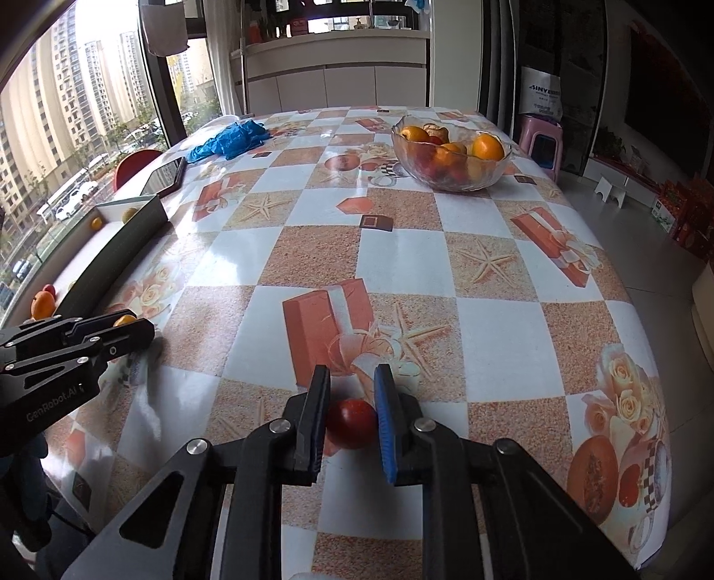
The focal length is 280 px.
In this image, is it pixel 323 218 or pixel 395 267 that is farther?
pixel 323 218

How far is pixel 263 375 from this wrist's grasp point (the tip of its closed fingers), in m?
0.047

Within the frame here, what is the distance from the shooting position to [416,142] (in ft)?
0.657

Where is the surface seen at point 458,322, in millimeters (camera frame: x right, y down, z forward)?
(62, 10, 148)

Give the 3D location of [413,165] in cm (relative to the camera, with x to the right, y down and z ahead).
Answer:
(5.8, -12.8, 22.6)

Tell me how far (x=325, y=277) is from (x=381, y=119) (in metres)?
0.424

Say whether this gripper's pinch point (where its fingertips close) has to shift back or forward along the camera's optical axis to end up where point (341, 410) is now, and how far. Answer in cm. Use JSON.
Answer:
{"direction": "back", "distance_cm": 2.7}

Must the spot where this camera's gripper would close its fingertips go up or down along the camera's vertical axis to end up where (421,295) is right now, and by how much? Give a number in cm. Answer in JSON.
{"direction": "up", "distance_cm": 4.2}

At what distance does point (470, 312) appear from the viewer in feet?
0.494

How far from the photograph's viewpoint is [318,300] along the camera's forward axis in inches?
6.42

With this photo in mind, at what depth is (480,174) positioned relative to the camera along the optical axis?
0.204 m

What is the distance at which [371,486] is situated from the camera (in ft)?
0.322

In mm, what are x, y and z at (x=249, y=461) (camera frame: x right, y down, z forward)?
(-26, 41, 59)

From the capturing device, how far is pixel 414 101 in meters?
1.209

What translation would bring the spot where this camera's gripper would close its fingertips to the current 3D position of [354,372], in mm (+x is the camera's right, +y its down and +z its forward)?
(1, -3, 4)

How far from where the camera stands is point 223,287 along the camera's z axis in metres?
0.175

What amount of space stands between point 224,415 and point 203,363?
35 millimetres

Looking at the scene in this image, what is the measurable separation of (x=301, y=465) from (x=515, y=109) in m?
1.717

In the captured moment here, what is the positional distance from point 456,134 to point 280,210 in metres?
0.220

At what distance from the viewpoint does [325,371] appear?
0.382 ft

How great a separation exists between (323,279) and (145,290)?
0.505ft

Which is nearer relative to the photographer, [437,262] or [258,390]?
[258,390]

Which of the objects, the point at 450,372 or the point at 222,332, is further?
the point at 222,332

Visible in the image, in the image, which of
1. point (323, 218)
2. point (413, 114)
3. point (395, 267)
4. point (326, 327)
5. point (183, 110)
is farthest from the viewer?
point (183, 110)

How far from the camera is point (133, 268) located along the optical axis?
20.3cm

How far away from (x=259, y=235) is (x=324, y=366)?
138 millimetres

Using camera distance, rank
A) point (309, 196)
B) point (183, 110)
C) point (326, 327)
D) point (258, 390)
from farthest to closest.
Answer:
point (183, 110)
point (309, 196)
point (326, 327)
point (258, 390)
